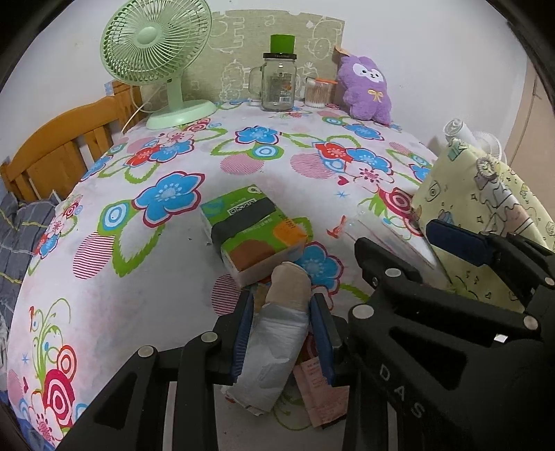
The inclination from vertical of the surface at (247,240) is 88 deg.
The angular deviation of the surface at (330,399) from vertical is 80 deg.
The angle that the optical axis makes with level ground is 46 deg.
